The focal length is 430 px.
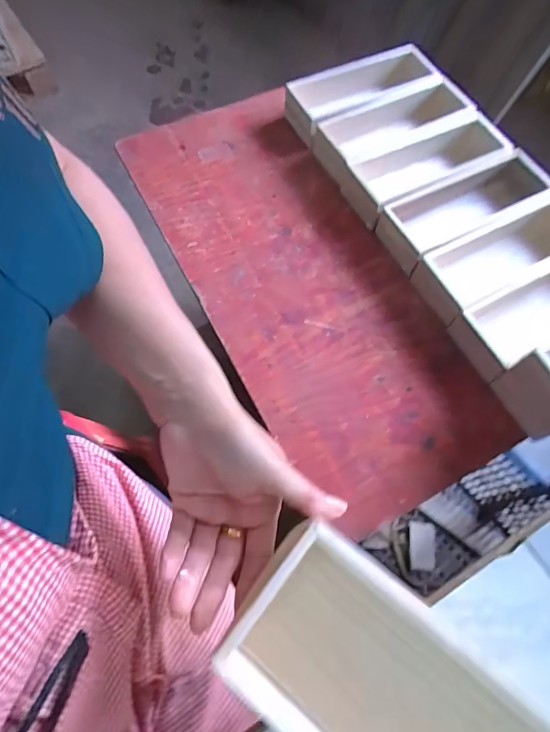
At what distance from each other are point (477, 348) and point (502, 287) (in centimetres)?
11.0

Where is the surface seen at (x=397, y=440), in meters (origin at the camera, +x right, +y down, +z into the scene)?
(0.175, 0.107, 0.625)

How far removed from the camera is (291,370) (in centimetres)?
64.7

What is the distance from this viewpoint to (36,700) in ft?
0.876

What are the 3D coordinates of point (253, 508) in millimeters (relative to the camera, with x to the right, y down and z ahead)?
(-16, 105, 320)

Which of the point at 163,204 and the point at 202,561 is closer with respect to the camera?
the point at 202,561

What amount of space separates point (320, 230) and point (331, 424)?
0.349m

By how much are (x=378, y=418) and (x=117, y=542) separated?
1.245 ft

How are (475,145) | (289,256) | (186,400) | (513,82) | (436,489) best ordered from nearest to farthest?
1. (186,400)
2. (436,489)
3. (289,256)
4. (475,145)
5. (513,82)

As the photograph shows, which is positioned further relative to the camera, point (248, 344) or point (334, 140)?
point (334, 140)

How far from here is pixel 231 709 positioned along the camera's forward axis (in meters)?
0.371

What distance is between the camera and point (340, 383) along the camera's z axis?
63.6cm

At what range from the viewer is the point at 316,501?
30.4 cm

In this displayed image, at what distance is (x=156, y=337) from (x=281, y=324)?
1.235 feet

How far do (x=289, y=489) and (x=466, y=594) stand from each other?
156 mm

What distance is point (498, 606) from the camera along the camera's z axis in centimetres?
31.7

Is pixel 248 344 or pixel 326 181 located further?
pixel 326 181

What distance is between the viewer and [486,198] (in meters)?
0.837

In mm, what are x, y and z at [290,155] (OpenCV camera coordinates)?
(29, -400, 827)

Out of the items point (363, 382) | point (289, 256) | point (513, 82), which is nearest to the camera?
point (363, 382)

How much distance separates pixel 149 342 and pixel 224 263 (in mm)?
437

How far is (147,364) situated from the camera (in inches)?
11.98

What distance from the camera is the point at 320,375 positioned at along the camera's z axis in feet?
2.111
